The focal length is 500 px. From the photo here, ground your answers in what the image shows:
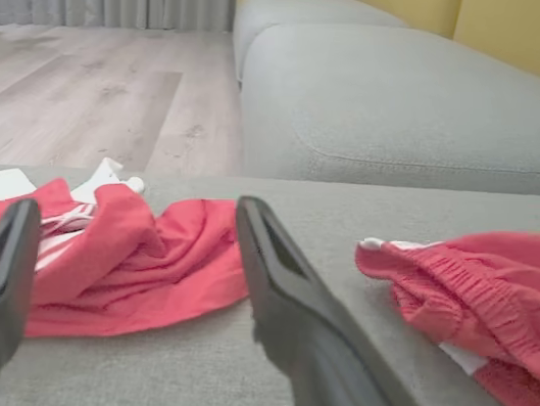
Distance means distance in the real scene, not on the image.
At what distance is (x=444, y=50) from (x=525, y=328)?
1162mm

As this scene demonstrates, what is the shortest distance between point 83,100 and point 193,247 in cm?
175.2

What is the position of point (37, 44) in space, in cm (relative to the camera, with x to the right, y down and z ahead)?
(-138.7, -96.7, 276.7)

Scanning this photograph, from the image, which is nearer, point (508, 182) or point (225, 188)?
point (225, 188)

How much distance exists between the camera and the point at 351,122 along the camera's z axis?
2.416ft

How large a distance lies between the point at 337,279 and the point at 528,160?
1.449 ft

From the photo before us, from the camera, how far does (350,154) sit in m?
0.671

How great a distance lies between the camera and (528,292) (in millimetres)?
270

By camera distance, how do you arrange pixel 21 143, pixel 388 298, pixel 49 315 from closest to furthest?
pixel 49 315 < pixel 388 298 < pixel 21 143

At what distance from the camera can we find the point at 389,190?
483 mm

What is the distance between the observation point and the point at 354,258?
1.076ft

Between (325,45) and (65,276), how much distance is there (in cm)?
107.9

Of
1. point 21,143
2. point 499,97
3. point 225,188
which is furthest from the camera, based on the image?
point 21,143

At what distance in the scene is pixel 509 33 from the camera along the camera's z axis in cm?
138.2

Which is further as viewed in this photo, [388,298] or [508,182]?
[508,182]

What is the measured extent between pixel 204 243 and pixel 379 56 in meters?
0.909

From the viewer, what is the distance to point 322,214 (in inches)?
16.59

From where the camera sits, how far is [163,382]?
9.56 inches

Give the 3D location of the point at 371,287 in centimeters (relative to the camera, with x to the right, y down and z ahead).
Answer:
(5.9, 5.1, 33.4)

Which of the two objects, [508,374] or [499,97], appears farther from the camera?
[499,97]

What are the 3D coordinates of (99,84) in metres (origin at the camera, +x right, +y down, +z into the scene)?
(-0.740, -0.526, 2.095)

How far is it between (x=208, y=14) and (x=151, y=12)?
418 mm

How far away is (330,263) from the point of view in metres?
0.353
